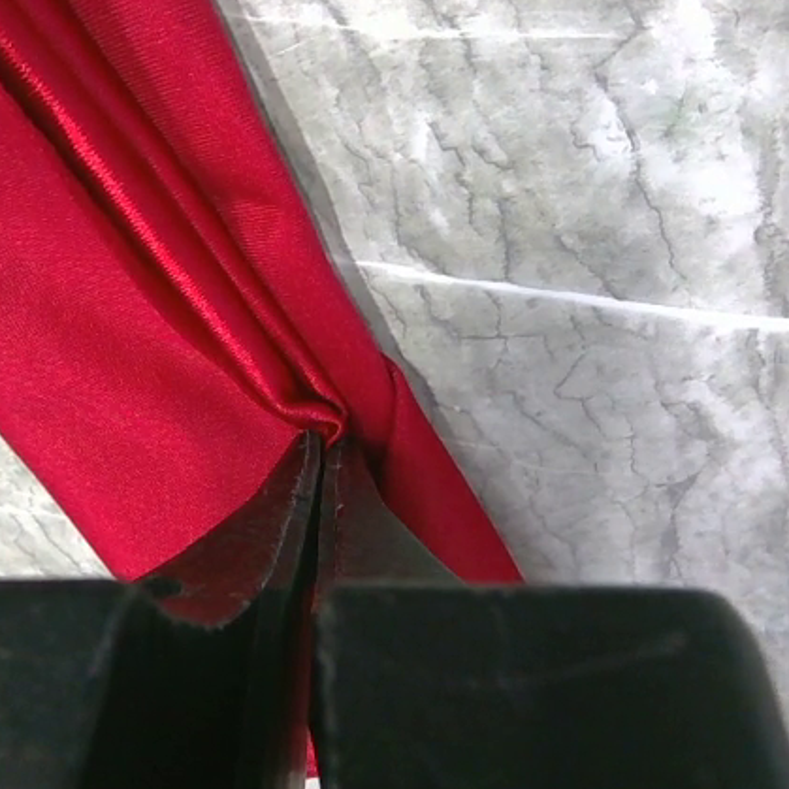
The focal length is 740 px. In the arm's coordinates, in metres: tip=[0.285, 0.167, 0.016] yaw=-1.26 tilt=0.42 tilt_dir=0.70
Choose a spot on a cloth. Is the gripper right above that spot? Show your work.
Cloth: at (8, 106)
Spot straight below the gripper: (331, 436)
Offset right in the image ≈ -0.051 m
Offset up in the image ≈ 0.067 m
Image right, in the arm's axes = (cos(yaw), sin(yaw)) = (cos(-1.26), sin(-1.26)) = (0.306, -0.952)
Image up, in the arm's axes = (-sin(yaw), cos(yaw)) = (0.952, 0.306)
Move = offset right × image right + offset up × image up = -0.051 × (0.306, -0.952) + 0.067 × (0.952, 0.306) = (0.048, 0.069) m
Goal = tip + move = (0.285, 0.167) + (0.048, 0.069) = (0.333, 0.236) m
Length of the move = √(0.048² + 0.069²) = 0.084 m
Lined up (within 0.02 m)? 0.084 ≥ 0.02, so no
